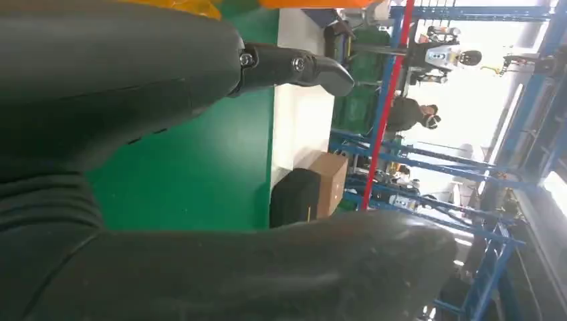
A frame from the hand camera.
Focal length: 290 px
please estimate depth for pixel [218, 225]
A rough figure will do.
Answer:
27 in
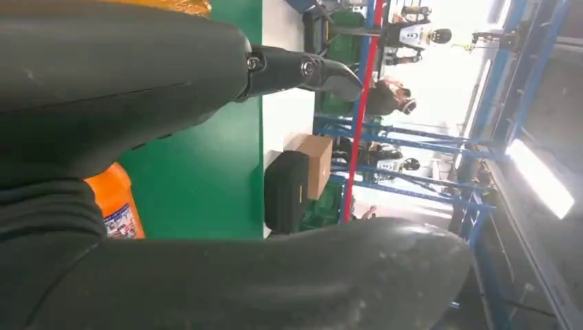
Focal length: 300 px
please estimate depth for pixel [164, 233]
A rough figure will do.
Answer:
22 in
